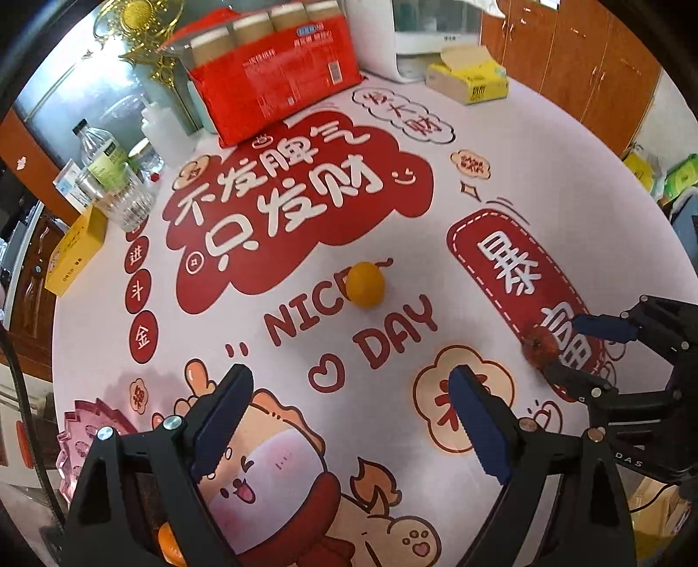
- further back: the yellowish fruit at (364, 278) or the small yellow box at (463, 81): The small yellow box.
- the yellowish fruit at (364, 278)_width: 1.2 inches.
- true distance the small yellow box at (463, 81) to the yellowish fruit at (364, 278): 15.2 inches.
